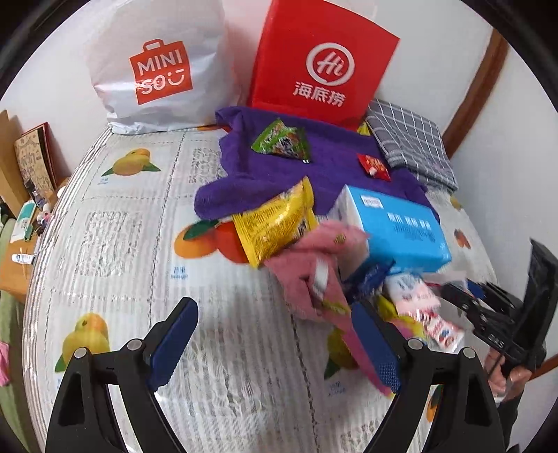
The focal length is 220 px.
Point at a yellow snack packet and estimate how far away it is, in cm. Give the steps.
Position in the image: (266, 228)
Endpoints: (241, 243), (312, 205)
Apparent size = sqrt((312 - 241)^2 + (243 - 205)^2) = 81 px
Physical size ≈ 7.6 cm
Depth = focal length * physical size / apparent size = 220 * 7.6 / 81 = 20.6 cm
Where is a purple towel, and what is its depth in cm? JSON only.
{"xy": [332, 145], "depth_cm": 36.9}
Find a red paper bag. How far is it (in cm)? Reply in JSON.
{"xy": [330, 85], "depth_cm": 29.5}
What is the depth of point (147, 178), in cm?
22.8
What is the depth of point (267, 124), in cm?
33.4
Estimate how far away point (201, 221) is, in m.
0.214
